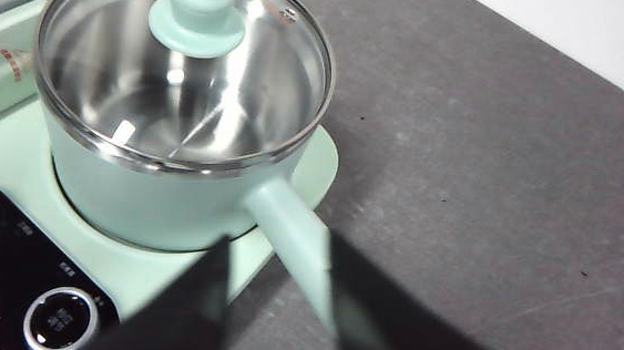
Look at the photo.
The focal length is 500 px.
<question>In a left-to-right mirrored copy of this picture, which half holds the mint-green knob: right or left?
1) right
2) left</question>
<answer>1</answer>
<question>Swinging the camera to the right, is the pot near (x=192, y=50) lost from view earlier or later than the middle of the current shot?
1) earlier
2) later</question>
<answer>1</answer>
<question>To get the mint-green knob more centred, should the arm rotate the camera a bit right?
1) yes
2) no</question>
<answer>2</answer>
